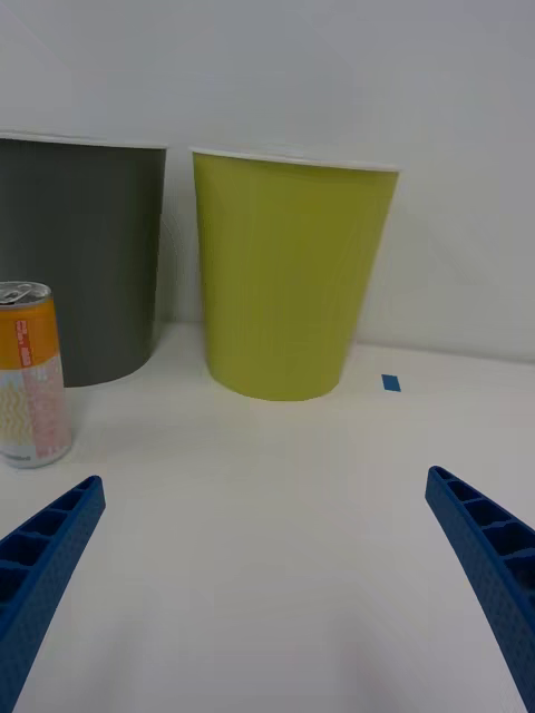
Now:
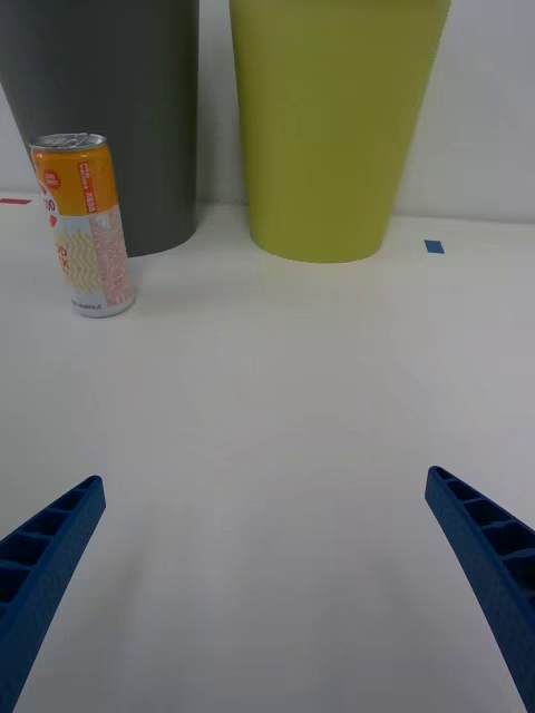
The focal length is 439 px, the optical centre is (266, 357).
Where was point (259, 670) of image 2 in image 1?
out of view
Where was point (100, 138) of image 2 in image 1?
[46, 290]
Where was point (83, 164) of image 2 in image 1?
[20, 321]
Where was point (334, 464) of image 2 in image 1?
[271, 691]
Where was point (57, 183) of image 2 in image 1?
out of view
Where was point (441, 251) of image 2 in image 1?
[398, 388]
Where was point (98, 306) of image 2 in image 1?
[27, 458]
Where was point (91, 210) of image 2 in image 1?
[26, 363]
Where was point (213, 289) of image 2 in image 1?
[159, 432]
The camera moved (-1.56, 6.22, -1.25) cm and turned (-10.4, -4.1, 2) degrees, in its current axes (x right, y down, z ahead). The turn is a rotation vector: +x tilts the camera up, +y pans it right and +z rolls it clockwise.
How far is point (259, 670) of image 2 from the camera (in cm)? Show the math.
In image 1: out of view, so can't triangulate
Depth by eye ≈ 16.9 cm
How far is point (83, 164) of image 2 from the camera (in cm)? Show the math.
In image 1: (20, 321)
Lens distortion: small
With the camera's turn undone = (20, 321) rotated by (10.4, 4.1, -2) degrees = (51, 250)
Disparity in y = 250 − 164 = 86 px
Pixels from centre = 250 − 357 = -107 px
Depth = (focal length × move down − pixels from centre × move ahead) ÷ disparity = (439 × 6.22 − (-107) × (-1.25)) ÷ 86 = (2730.58 − 133.75) ÷ 86 = 2596.83 ÷ 86 = 30.2 cm
